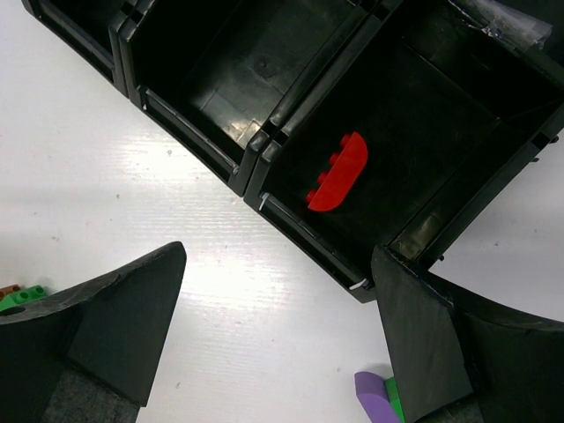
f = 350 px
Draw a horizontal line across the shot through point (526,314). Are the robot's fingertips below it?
no
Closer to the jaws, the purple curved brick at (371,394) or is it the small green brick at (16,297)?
the purple curved brick
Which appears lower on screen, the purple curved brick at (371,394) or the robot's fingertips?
the purple curved brick at (371,394)
